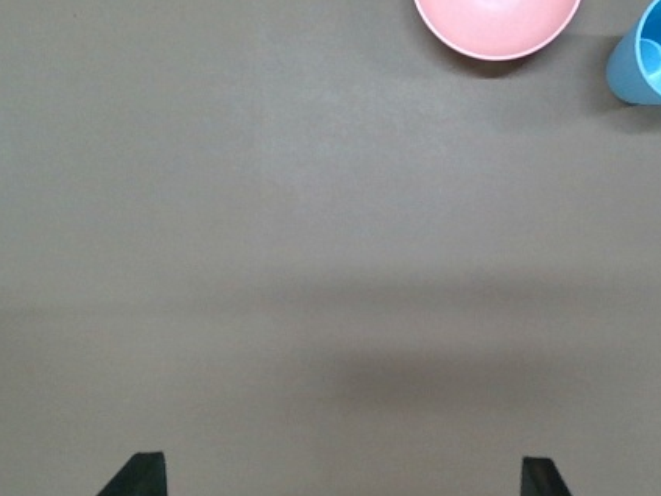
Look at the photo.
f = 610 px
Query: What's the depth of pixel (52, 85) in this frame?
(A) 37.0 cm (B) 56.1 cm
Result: B
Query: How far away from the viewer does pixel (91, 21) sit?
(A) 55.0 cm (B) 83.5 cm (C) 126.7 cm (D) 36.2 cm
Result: A
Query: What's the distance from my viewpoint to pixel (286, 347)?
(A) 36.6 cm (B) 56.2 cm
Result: B
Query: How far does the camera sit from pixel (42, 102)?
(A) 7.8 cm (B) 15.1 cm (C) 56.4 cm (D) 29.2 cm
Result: C
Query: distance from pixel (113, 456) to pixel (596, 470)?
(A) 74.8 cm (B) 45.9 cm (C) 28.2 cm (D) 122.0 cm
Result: B
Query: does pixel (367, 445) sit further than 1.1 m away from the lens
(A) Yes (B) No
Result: B
